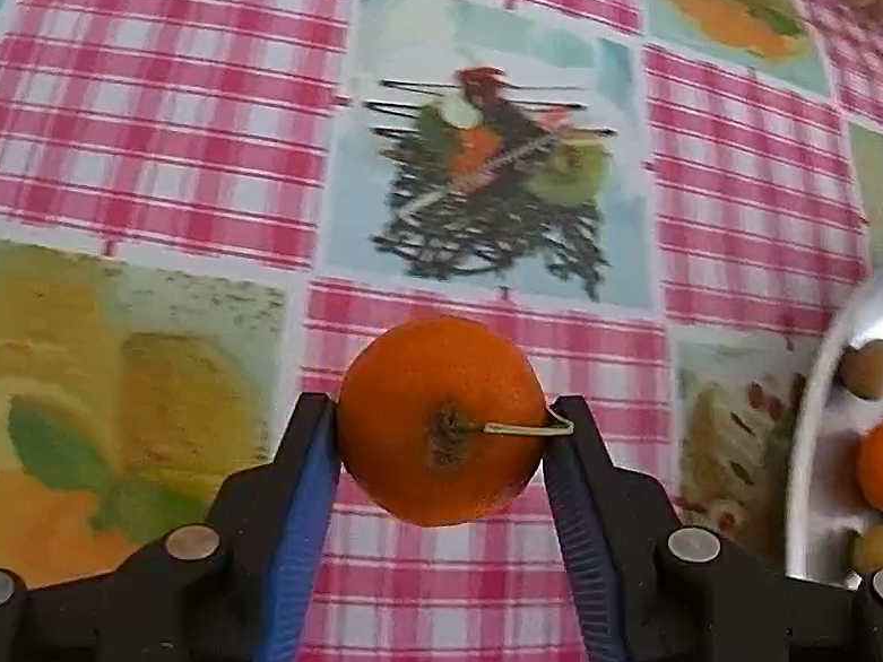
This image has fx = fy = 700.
> Tell me if the orange fruit seen at (x=418, y=400) is wider than 5 cm. Answer yes or no.
no
